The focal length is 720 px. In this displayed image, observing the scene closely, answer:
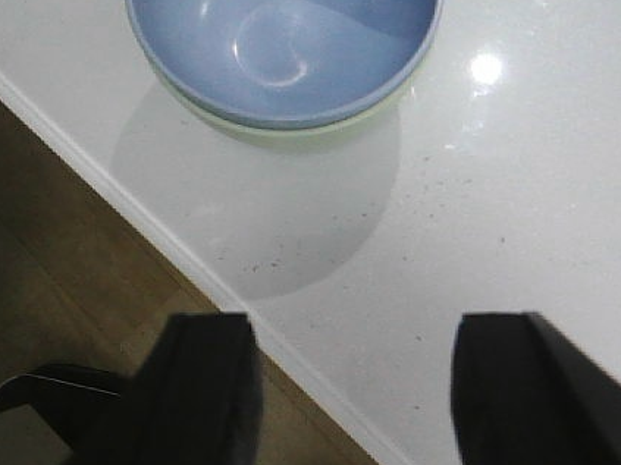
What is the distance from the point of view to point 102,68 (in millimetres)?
375

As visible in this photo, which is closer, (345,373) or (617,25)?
(345,373)

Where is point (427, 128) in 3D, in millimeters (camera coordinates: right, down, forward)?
(59, -52, 358)

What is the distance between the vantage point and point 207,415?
89 millimetres

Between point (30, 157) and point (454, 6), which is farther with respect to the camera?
point (30, 157)

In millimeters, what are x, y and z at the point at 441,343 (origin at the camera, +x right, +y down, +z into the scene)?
(58, 49, 323)

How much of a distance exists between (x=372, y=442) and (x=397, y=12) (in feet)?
0.636

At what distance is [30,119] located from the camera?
0.369 metres

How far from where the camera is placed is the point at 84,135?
1.190 feet

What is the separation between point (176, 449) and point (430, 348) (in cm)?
24.9

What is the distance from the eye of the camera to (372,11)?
1.142 feet

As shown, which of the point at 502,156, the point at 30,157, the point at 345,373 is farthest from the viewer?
the point at 30,157

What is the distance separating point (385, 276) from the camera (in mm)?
333

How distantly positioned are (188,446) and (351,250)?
0.256 meters

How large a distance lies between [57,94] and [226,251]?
4.86 inches

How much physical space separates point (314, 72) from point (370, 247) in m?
0.090

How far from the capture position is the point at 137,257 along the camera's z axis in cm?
113.7

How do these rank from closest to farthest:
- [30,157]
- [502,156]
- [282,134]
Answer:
1. [282,134]
2. [502,156]
3. [30,157]

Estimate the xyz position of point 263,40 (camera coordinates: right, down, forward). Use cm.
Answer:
(-2.4, -9.6, 35.5)

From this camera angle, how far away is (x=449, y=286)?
1.086 ft

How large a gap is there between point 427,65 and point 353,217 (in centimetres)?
9.4

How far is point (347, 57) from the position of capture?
0.349 m

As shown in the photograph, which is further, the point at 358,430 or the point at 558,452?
the point at 358,430
